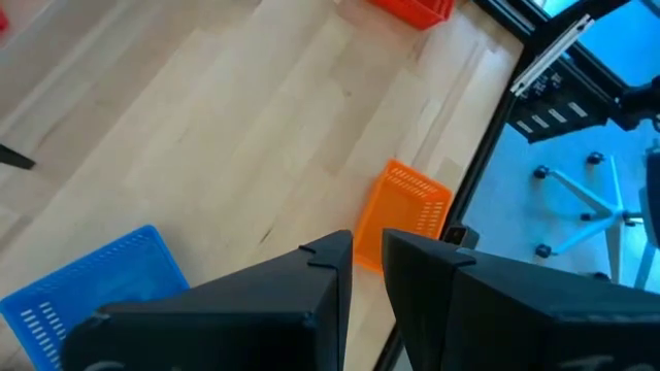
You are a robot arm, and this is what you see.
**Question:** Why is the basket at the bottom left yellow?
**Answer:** The basket at the bottom left is actually blue, not yellow.

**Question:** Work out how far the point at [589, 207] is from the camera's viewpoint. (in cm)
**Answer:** 178.1 cm

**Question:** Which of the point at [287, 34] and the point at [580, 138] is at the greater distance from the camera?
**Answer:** the point at [580, 138]

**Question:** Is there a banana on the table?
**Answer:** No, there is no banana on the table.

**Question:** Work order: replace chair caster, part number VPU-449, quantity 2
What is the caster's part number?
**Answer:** The caster's part number is VPU-449.

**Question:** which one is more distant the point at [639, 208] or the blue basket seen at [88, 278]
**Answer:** the point at [639, 208]

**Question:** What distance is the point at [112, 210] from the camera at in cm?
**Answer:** 40.8 cm

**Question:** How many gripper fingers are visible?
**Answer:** Two gripper fingers are visible.

